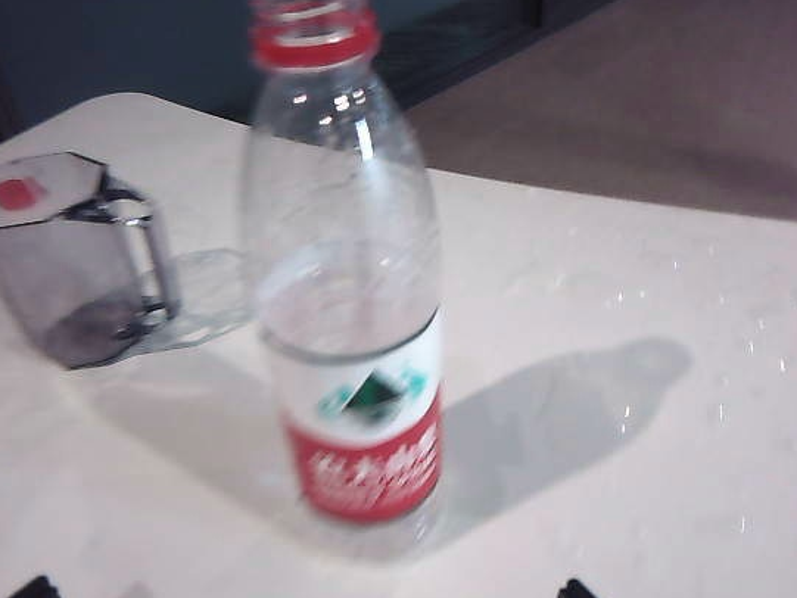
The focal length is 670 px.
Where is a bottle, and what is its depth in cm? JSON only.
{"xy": [341, 242], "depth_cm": 18.9}
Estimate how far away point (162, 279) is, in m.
0.394
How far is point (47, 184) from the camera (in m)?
0.373
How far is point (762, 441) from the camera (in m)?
0.325
